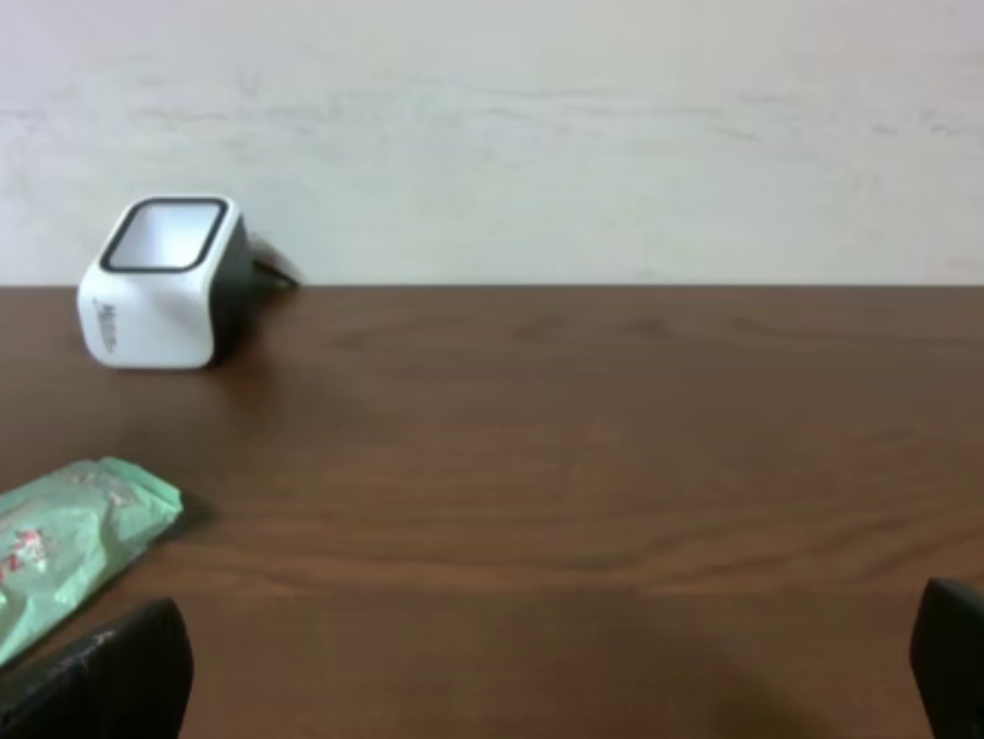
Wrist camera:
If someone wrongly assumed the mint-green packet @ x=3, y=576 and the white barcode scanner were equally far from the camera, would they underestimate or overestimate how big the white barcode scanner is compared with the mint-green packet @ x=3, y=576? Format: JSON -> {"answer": "underestimate"}
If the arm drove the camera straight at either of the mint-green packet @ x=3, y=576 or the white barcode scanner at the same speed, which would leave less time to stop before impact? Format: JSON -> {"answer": "the mint-green packet"}
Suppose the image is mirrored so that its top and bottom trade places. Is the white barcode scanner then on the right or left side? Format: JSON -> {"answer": "left"}
